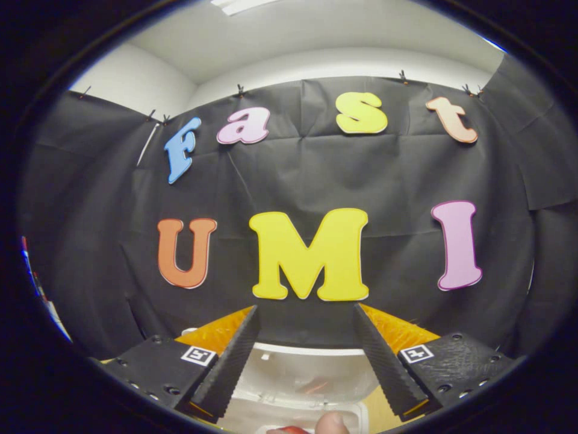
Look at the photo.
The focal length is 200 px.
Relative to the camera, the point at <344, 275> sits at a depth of 50 cm.
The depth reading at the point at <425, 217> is 46 cm.
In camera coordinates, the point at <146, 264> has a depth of 66 cm.
